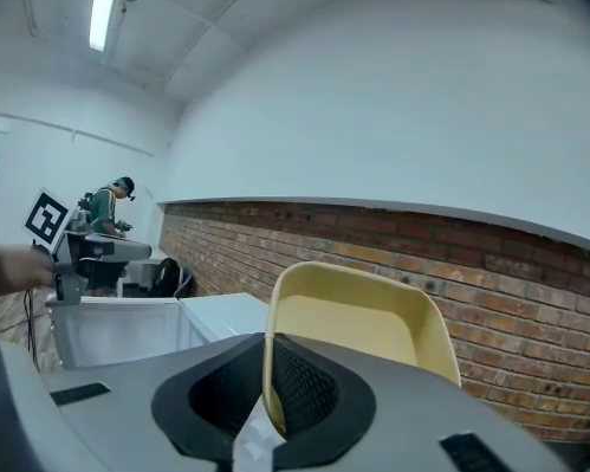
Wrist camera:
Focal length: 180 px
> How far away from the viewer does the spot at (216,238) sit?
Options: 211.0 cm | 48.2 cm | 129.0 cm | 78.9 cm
129.0 cm
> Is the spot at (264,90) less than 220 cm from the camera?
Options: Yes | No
Yes
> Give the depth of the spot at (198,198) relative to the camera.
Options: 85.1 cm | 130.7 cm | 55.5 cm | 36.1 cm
130.7 cm
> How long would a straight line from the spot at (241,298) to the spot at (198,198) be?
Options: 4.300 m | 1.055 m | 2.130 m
1.055 m
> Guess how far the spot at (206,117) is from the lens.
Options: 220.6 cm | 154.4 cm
154.4 cm
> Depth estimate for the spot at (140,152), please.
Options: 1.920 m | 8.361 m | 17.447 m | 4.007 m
1.920 m
